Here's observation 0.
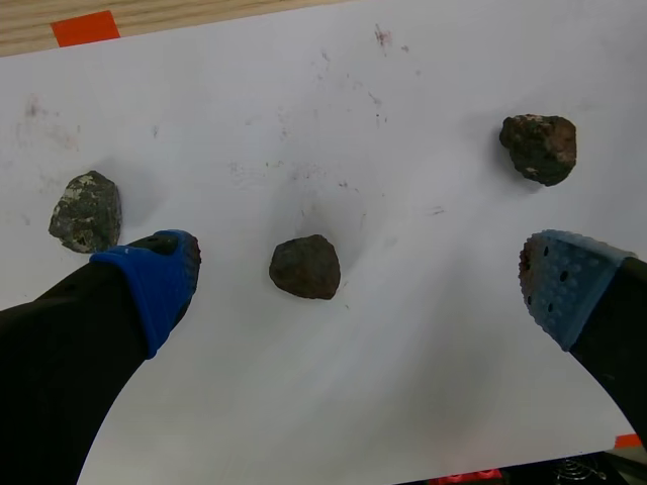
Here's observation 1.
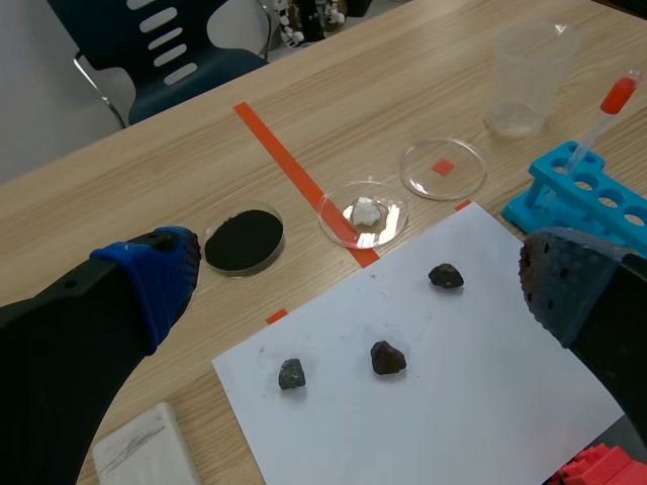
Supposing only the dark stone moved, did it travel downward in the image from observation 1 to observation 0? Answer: No
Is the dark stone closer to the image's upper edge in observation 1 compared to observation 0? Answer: No
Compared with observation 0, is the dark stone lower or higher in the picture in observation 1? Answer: Lower
